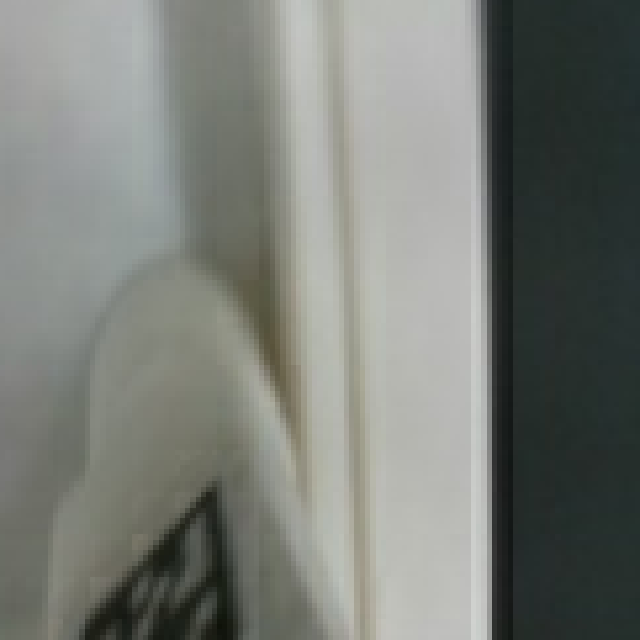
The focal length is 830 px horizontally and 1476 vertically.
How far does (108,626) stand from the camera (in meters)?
0.10

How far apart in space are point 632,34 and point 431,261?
0.06 metres

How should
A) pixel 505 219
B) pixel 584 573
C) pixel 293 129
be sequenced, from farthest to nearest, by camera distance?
1. pixel 584 573
2. pixel 505 219
3. pixel 293 129

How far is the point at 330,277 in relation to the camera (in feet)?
0.42

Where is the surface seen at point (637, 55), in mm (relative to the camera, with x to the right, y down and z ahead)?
(59, -28, 165)

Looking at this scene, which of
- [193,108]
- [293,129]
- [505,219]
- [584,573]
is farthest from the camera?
[584,573]

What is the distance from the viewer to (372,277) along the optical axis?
130 mm

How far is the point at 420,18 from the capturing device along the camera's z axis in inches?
4.89

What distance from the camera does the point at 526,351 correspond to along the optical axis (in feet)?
0.56

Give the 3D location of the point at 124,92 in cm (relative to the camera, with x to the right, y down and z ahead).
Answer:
(-3.3, -2.2, 13.8)

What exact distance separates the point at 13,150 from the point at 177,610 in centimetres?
6.6

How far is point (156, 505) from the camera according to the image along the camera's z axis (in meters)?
0.10

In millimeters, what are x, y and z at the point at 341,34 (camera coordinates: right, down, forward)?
(3, -23, 121)

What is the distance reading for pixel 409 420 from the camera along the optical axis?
0.14 meters

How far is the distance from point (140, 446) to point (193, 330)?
18 millimetres

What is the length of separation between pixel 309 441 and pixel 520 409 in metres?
0.06

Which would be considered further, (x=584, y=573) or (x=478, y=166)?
(x=584, y=573)

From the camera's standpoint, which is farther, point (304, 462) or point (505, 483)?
point (505, 483)

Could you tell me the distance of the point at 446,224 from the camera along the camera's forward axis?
131 mm

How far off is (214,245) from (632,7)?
8.1 centimetres

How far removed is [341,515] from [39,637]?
0.187 feet

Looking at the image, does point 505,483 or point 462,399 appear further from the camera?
point 505,483

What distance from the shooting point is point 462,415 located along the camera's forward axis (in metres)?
0.14
